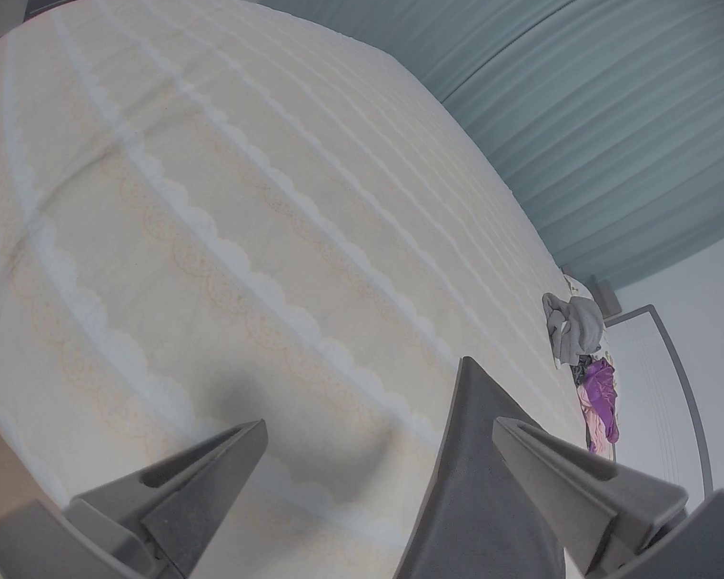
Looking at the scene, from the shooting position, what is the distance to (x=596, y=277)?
1.310m

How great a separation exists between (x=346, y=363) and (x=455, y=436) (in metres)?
0.109

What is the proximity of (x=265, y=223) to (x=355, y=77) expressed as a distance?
1.491 ft

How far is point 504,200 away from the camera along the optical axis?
2.499ft

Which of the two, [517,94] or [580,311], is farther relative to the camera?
[517,94]

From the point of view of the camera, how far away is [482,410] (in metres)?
0.194

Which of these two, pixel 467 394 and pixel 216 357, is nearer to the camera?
pixel 216 357

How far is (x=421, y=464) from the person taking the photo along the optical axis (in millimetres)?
147

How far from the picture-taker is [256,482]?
0.303ft

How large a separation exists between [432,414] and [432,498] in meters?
0.063

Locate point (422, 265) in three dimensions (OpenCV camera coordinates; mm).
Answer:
(61, -24, 247)

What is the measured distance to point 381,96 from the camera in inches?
17.10

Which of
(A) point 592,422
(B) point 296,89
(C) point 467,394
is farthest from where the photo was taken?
(A) point 592,422

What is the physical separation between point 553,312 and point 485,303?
0.369m

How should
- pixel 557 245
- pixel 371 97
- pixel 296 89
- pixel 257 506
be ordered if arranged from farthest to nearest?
pixel 557 245 > pixel 371 97 > pixel 296 89 > pixel 257 506

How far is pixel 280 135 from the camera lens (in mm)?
204

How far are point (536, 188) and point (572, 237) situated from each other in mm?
412

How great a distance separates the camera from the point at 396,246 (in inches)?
9.22

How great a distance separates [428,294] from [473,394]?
103 mm

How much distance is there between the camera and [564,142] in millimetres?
987

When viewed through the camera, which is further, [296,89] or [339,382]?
[296,89]

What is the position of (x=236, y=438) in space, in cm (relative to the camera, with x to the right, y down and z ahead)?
(-4.2, 4.8, 6.8)

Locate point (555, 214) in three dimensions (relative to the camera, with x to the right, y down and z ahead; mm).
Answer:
(1176, -487, 1234)
